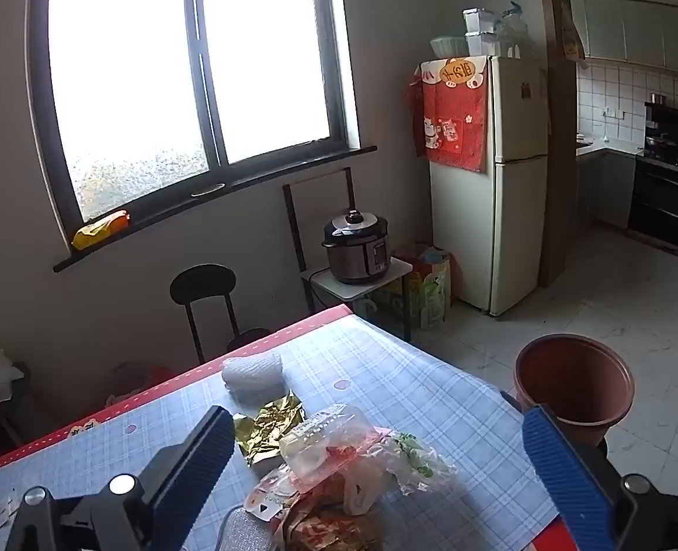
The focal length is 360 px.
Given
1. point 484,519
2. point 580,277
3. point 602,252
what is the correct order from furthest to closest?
point 602,252, point 580,277, point 484,519

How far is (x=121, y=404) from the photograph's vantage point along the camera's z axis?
0.66 meters

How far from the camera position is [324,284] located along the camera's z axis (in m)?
1.58

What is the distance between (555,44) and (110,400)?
106.18 inches

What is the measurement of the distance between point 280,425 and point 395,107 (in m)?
1.70

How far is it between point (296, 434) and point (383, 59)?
181.9 centimetres

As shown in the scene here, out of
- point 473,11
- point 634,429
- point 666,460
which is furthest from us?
point 473,11

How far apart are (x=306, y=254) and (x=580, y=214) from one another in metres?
2.34

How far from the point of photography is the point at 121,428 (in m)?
0.60

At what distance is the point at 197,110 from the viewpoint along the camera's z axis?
135.8cm

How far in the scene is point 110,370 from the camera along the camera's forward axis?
1.29 meters

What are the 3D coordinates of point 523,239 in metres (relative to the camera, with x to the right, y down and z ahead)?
(0.974, -0.211, 1.736)

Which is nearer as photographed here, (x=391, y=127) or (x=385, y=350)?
(x=385, y=350)

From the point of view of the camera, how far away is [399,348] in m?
0.66

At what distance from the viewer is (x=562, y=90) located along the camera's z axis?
1.50 meters

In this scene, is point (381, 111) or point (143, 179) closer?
point (143, 179)

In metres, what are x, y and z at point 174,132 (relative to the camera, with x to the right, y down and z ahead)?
(-0.715, -0.620, 1.344)

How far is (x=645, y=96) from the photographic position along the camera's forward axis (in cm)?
216.2

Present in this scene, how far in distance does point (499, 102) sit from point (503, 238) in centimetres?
65.9

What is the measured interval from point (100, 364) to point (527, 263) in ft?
7.27

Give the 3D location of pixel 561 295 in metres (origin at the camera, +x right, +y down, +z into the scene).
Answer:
(1.367, 0.102, 1.919)

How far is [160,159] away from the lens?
134.7cm

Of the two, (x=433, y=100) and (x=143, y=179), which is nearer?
(x=143, y=179)
